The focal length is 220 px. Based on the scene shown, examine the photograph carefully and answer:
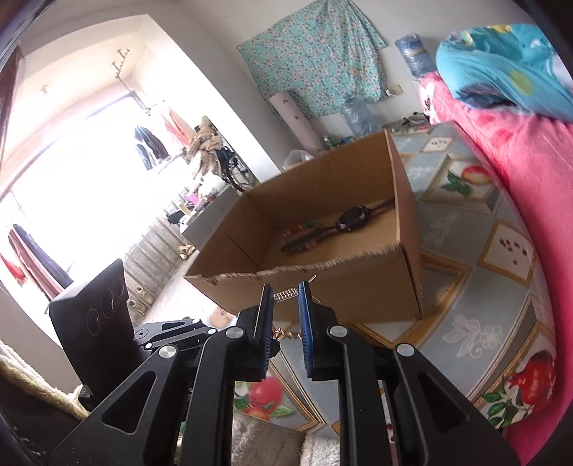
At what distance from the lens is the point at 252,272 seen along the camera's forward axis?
1.380 ft

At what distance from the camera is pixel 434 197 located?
0.27 metres

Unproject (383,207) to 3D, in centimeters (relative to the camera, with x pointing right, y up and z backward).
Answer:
(15.4, 4.6, -31.6)

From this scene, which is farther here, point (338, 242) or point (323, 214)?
point (323, 214)

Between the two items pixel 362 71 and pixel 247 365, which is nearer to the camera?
pixel 247 365

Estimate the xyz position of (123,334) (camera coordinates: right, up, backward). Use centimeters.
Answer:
(-13.4, -8.1, -13.4)

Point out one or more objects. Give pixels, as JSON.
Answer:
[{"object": "fruit-patterned cloth", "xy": [476, 323]}]

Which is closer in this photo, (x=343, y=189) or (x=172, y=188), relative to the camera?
(x=343, y=189)

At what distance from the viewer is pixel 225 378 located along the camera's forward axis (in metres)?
0.06

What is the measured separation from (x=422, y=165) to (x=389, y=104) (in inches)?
74.06

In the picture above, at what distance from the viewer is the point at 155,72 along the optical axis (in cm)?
181.1

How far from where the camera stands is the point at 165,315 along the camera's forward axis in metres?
1.69

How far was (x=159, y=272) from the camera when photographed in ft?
7.49

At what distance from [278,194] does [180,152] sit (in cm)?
244.5

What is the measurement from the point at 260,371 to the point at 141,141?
2.66 meters

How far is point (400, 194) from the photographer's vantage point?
0.561ft

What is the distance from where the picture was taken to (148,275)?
85.27 inches

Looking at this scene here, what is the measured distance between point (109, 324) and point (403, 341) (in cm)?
25.7
